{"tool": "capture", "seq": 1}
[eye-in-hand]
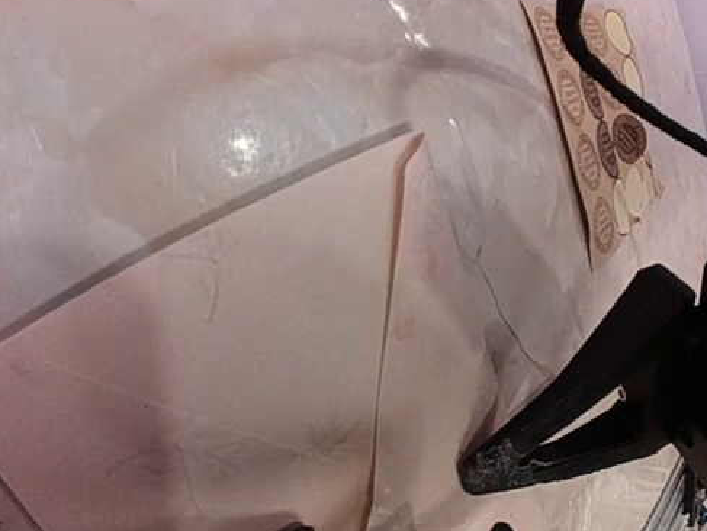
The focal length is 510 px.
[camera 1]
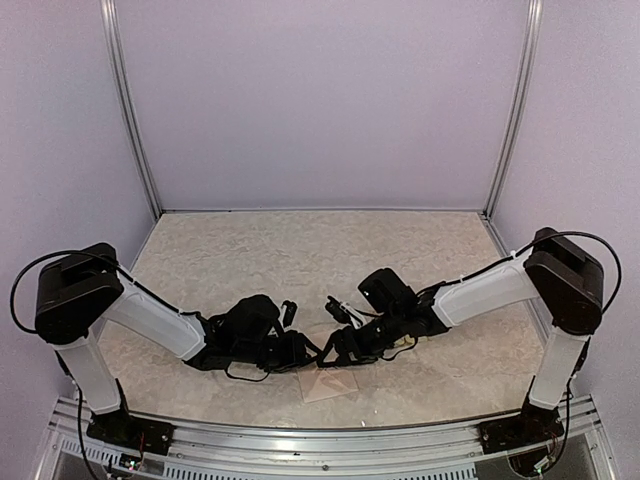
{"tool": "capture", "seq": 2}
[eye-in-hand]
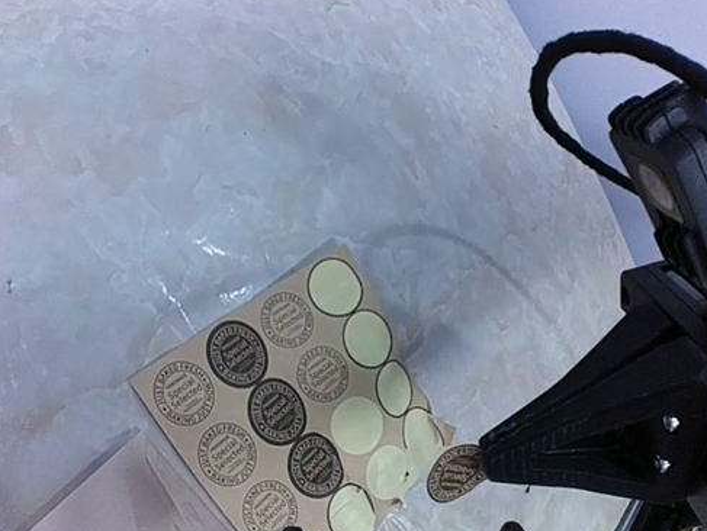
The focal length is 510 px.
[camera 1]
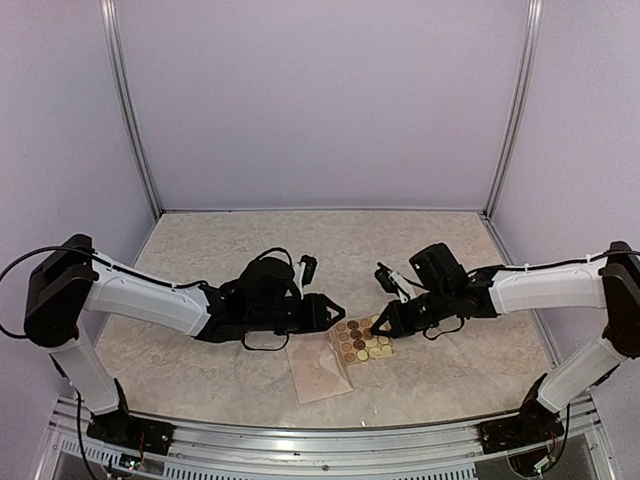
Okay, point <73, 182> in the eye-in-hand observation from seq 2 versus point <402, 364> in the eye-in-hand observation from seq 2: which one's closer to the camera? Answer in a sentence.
In the comparison between point <73, 182> in the eye-in-hand observation from seq 2 and point <402, 364> in the eye-in-hand observation from seq 2, the closer to the camera is point <73, 182> in the eye-in-hand observation from seq 2.
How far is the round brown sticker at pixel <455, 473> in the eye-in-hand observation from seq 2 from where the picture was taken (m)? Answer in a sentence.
By my estimate, the round brown sticker at pixel <455, 473> in the eye-in-hand observation from seq 2 is 0.162 m from the camera.
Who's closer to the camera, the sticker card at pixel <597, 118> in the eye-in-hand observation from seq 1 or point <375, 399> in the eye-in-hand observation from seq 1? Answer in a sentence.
Depth-wise, of the sticker card at pixel <597, 118> in the eye-in-hand observation from seq 1 and point <375, 399> in the eye-in-hand observation from seq 1, the nearer is point <375, 399> in the eye-in-hand observation from seq 1.
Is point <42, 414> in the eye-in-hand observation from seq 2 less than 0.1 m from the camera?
Nope.
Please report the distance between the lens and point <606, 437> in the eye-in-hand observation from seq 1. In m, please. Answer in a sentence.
Point <606, 437> in the eye-in-hand observation from seq 1 has a depth from the camera of 0.139 m.
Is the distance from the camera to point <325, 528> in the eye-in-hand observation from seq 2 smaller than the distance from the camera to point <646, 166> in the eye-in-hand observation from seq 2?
Nope.
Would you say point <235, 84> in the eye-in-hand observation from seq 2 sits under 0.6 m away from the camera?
Yep.
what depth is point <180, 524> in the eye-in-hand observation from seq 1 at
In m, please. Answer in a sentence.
The camera depth at point <180, 524> in the eye-in-hand observation from seq 1 is 0.079 m.
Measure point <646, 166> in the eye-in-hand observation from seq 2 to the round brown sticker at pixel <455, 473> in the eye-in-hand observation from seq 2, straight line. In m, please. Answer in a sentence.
Taking depth into account, point <646, 166> in the eye-in-hand observation from seq 2 and the round brown sticker at pixel <455, 473> in the eye-in-hand observation from seq 2 are 0.115 m apart.
